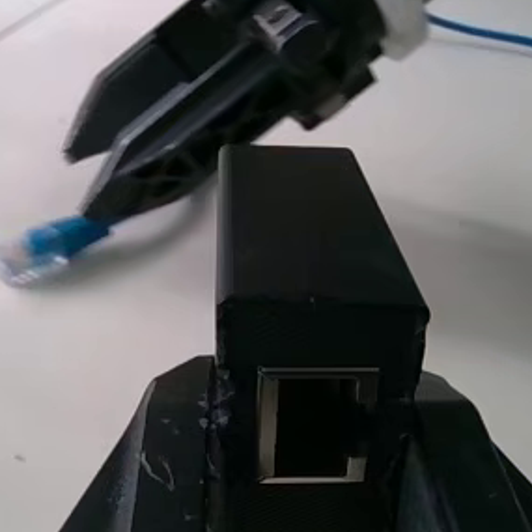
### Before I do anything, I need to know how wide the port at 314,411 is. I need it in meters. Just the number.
0.011

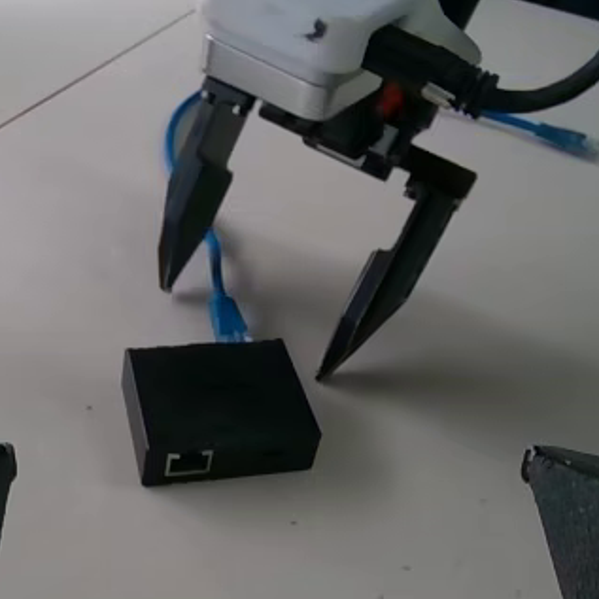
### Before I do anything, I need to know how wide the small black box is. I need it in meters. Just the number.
0.058

